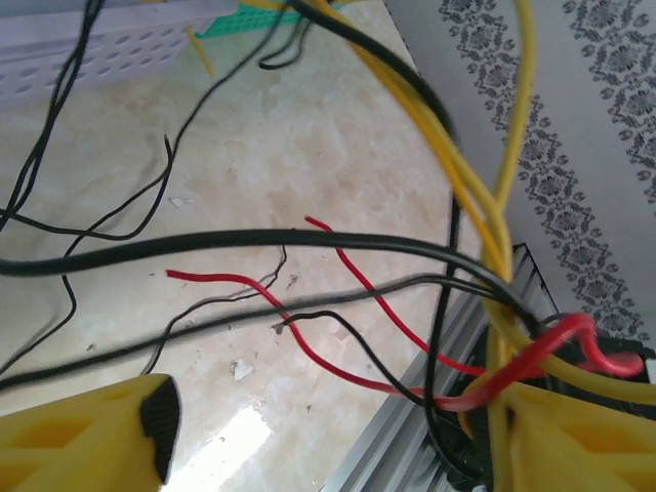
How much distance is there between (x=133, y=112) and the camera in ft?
0.84

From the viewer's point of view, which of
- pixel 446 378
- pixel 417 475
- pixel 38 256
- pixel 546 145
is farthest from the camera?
pixel 546 145

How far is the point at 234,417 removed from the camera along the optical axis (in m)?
0.24

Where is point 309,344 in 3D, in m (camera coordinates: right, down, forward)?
(-0.009, 0.071, 0.299)

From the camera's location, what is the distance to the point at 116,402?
76mm

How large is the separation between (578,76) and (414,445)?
0.51 m

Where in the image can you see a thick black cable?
(256,242)

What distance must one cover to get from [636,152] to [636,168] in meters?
0.02

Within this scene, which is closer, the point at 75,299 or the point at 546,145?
the point at 75,299

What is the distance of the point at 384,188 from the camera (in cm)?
42.5

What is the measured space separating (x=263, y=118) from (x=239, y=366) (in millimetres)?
200

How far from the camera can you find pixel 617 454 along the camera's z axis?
0.200ft

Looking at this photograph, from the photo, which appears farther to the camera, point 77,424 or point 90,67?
point 90,67

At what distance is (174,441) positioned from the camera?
0.305 ft

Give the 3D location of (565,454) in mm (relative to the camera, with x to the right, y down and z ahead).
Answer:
(37, 31, 61)

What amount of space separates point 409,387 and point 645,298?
0.45 meters

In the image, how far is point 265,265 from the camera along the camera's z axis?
294 mm

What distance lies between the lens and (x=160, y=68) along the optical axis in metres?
0.27
